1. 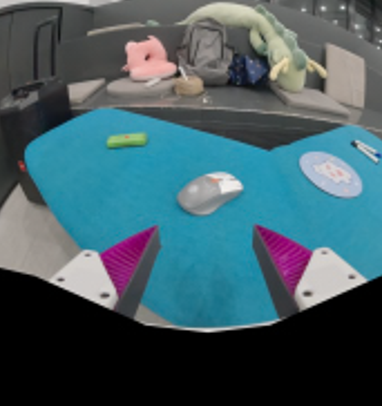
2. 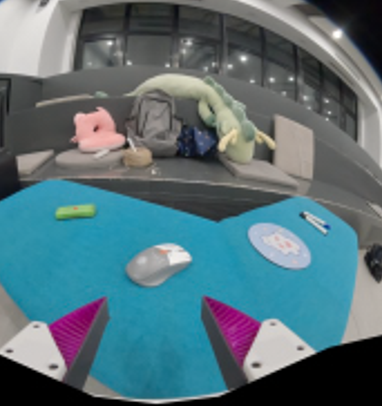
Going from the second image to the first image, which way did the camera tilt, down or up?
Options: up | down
down
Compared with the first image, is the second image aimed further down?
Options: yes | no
no
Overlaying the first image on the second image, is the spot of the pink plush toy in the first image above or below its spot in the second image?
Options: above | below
above
